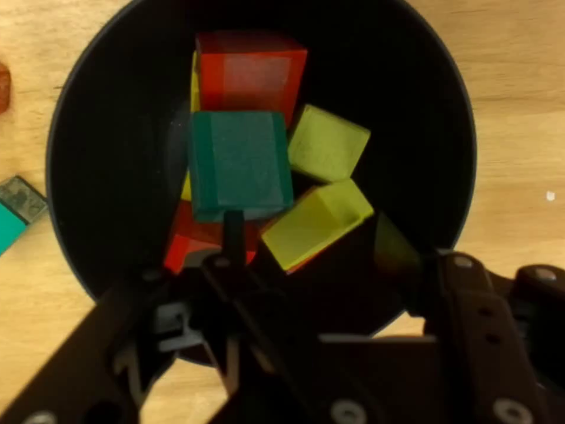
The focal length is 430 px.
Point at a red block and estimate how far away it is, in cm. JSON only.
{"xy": [256, 76], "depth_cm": 16.9}
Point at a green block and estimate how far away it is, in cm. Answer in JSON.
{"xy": [242, 165], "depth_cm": 16.4}
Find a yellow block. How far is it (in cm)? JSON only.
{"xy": [311, 227], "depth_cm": 19.4}
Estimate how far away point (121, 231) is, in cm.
20.6
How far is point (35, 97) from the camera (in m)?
0.222
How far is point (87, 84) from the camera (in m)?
0.165
